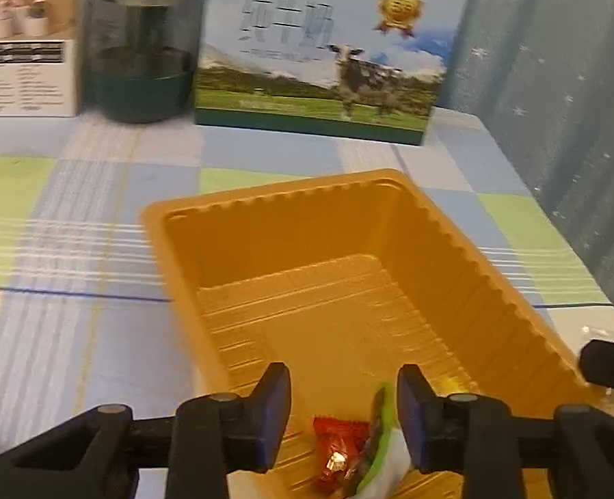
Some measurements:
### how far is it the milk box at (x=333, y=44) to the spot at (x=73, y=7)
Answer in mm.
281 mm

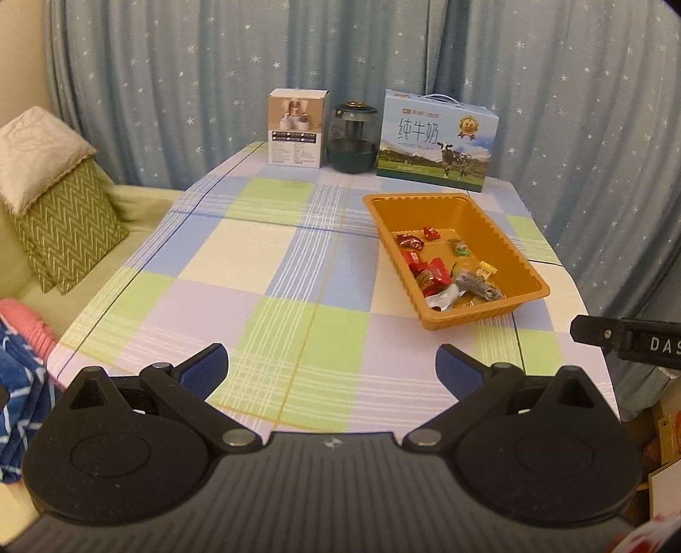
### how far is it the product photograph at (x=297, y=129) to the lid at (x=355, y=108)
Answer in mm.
147 mm

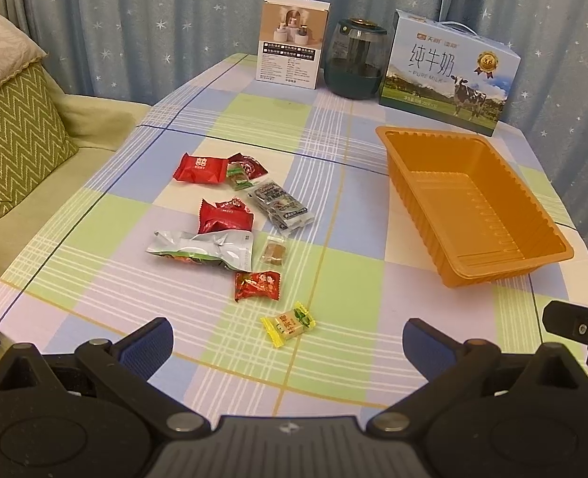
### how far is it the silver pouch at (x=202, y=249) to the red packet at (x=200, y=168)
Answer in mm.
142 mm

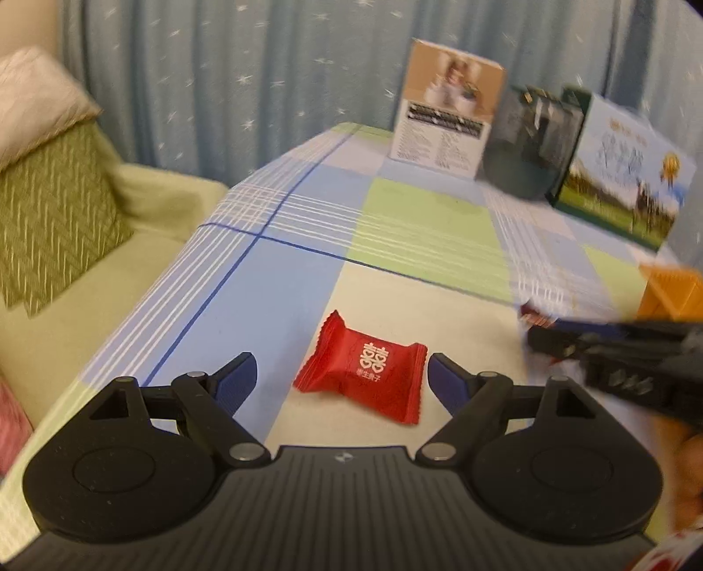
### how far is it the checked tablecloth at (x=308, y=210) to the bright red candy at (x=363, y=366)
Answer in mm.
189 mm

